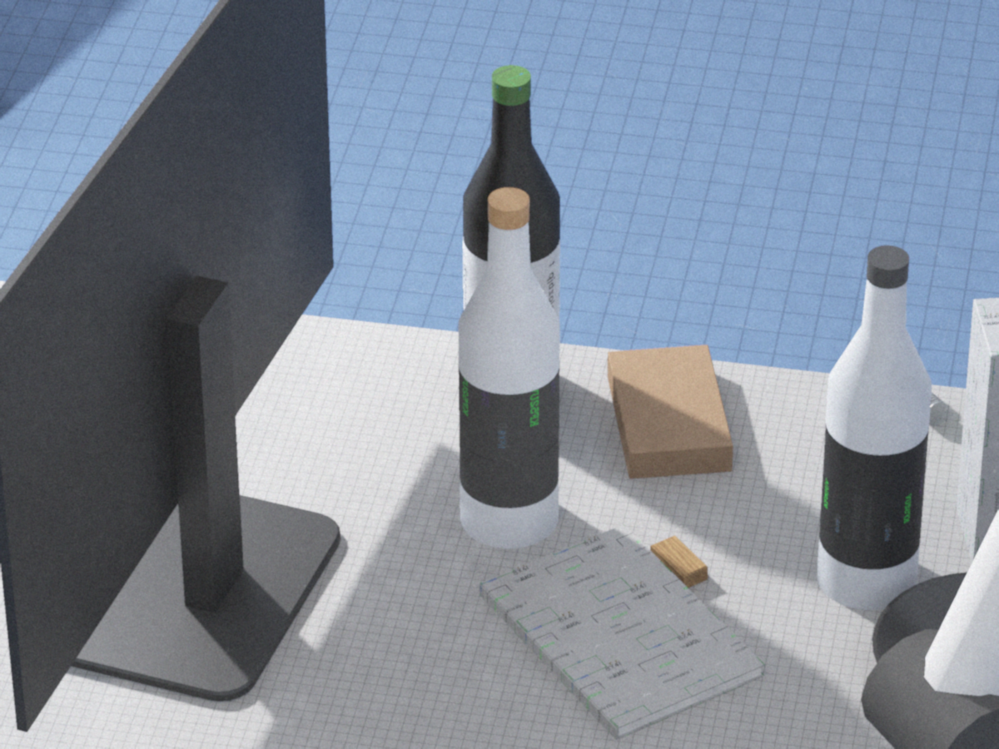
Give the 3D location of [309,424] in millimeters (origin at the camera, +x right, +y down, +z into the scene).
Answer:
(-151, 39, 3332)

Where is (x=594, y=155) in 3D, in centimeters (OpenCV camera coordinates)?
(11.3, -26.0, 496.2)

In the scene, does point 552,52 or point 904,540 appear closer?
point 904,540

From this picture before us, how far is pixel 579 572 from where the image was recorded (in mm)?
3170

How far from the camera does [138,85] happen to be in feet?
16.674

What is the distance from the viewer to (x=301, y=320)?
11.284ft

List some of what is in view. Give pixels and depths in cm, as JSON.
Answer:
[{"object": "bottle", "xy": [509, 390], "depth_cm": 311.6}, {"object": "monitor", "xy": [167, 374], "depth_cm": 300.8}]

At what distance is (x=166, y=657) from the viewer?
309.7 cm

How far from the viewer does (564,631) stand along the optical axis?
3.116m

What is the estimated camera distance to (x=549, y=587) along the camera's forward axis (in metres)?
3.156

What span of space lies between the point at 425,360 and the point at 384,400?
6.2cm

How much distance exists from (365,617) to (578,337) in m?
1.562

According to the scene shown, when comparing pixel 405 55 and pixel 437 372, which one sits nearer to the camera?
pixel 437 372

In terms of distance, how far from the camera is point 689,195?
16.066 ft

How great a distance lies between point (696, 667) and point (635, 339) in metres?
1.614

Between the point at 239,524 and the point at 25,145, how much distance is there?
1.912m

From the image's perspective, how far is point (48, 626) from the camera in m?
2.887
